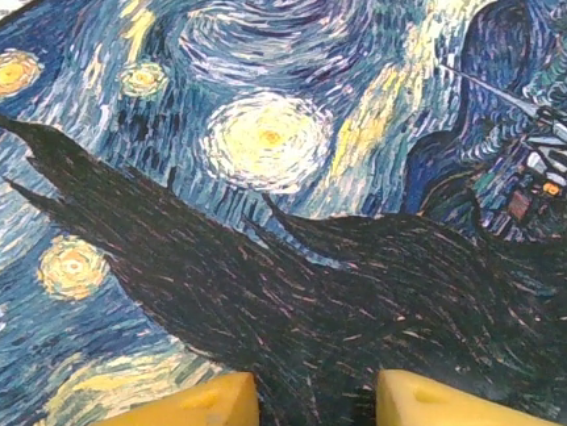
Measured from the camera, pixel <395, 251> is 11 centimeters away.
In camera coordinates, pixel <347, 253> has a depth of 11 centimeters.
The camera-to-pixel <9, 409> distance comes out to 10 centimeters.
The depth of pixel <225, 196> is 12 centimeters.
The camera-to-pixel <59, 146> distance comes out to 13 centimeters.
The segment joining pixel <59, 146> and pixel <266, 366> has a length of 7 centimeters.
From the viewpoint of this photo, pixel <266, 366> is 10 centimeters away.
